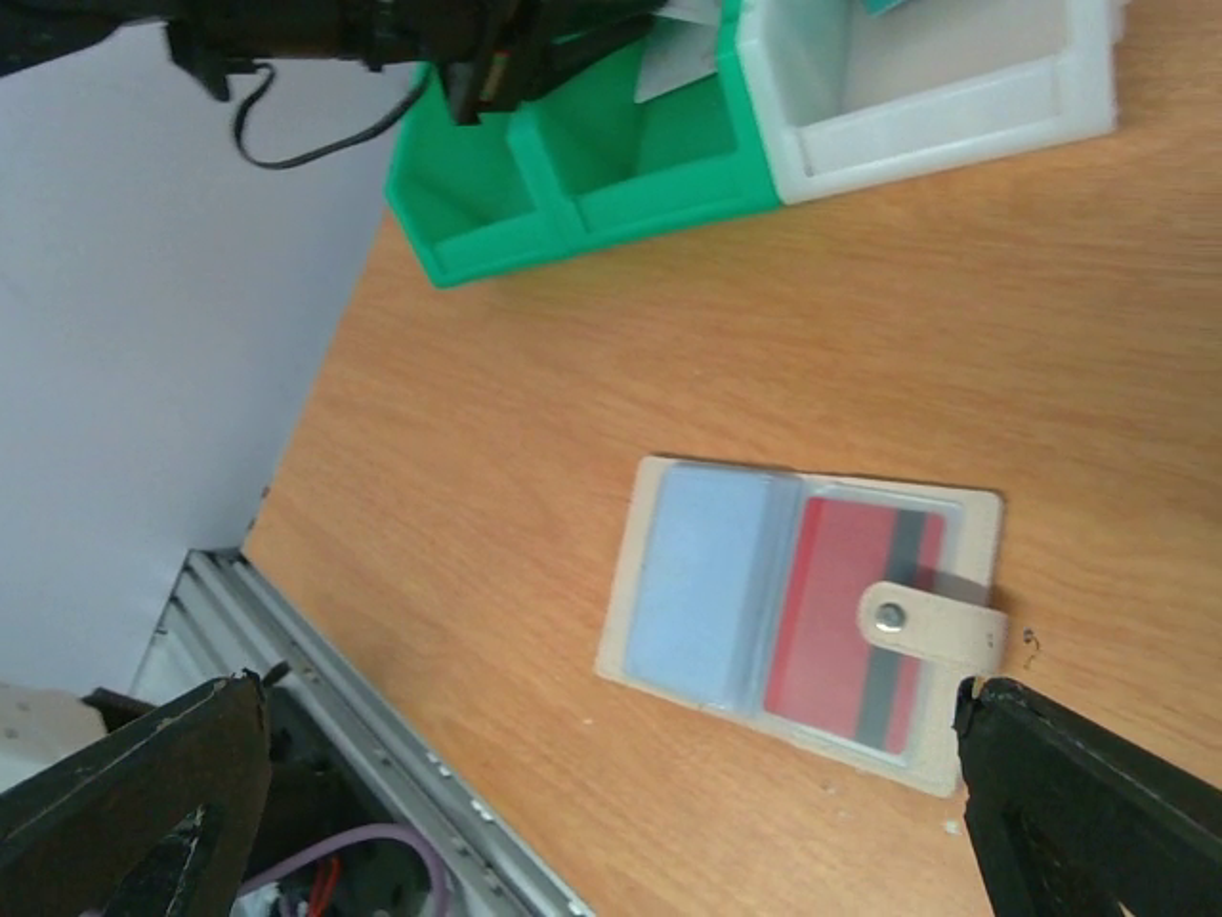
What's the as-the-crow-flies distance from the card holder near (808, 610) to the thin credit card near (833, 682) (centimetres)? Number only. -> 2.8
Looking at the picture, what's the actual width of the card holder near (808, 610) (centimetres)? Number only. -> 10.2
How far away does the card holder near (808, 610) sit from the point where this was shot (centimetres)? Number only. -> 28.8
